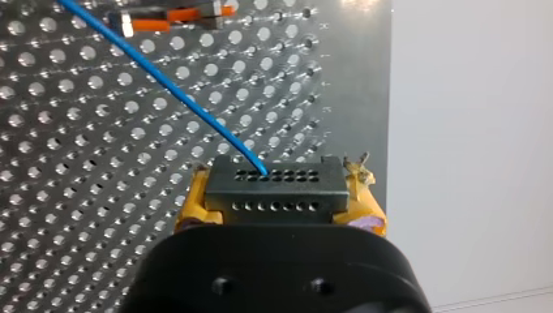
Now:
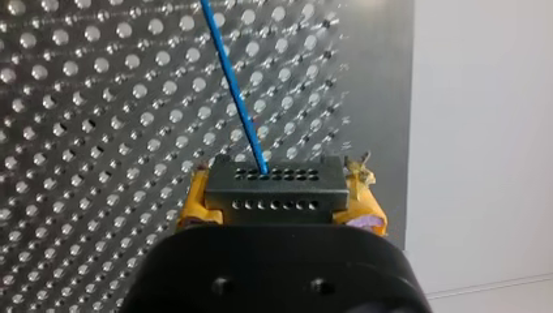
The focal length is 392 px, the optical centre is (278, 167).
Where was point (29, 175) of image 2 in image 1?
[23, 187]
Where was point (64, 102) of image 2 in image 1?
[60, 118]
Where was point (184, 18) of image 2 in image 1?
[174, 40]
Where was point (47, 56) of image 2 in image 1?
[44, 75]
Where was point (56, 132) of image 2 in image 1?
[51, 146]
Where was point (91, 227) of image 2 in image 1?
[83, 237]
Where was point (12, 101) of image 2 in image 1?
[10, 116]
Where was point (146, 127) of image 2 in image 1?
[137, 140]
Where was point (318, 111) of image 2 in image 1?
[301, 126]
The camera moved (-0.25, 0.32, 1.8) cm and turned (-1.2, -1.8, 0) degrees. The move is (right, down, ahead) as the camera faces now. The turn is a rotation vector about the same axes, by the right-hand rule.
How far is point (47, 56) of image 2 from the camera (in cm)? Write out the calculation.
Same point in image 1: (44, 75)
Lens distortion: small
With the camera's turn undone = (44, 75) rotated by (1.2, 1.8, 0) degrees = (59, 68)
Parallax in x = 59 - 47 = 12 px
Pixels from centre = 59 - 278 = -219 px
Depth = (focal length · move right - pixels from centre · move ahead) / parallax = (392 · (-0.25) - (-219) · 1.8) / 12 = (-98 - (-394.2)) / 12 = 296.2 / 12 = 24.7 cm
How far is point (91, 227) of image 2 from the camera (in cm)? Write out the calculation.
Same point in image 1: (83, 237)
Lens distortion: small
With the camera's turn undone = (83, 237) rotated by (1.2, 1.8, 0) degrees = (99, 228)
Parallax in x = 99 - 91 = 8 px, too small to triangulate
Depth by eye ≈ 31.8 cm
